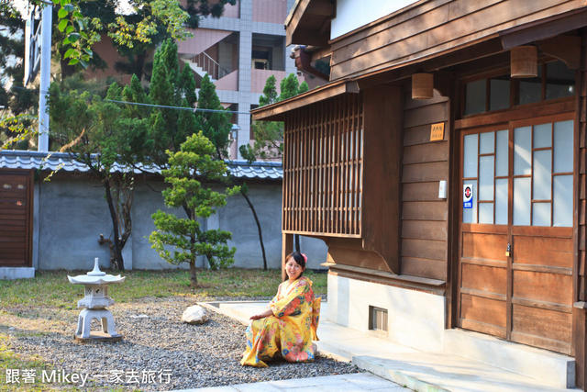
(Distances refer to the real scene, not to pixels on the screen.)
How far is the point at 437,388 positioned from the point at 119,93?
43.1 ft

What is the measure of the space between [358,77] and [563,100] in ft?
6.89

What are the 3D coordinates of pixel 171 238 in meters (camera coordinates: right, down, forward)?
(-2.40, 0.83, 12.27)

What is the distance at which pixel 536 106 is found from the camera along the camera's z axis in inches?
218

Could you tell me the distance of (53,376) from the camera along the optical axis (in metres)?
5.73

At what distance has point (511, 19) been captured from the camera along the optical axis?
5.69 meters

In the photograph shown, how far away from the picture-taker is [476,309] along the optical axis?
6.21m

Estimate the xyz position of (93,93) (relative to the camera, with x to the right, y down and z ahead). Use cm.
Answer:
(-625, -320, 1953)

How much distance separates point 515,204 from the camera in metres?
5.76

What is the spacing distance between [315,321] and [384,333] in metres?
1.19

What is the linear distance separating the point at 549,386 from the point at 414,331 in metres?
1.99

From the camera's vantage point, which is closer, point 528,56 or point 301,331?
point 528,56

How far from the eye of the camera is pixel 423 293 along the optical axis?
6820 millimetres

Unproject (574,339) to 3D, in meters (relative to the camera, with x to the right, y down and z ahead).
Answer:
(2.24, 1.14, 5.00)

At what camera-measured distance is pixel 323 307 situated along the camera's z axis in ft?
33.1

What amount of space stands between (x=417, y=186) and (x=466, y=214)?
0.78 metres

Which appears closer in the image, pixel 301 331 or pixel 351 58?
pixel 301 331

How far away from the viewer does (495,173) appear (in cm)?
603

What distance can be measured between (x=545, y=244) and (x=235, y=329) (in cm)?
451

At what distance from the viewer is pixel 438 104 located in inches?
266

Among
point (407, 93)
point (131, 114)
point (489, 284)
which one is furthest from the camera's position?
point (131, 114)

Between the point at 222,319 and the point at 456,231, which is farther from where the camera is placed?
the point at 222,319

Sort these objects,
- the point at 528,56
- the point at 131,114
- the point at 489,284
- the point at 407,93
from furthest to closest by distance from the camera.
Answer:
the point at 131,114, the point at 407,93, the point at 489,284, the point at 528,56
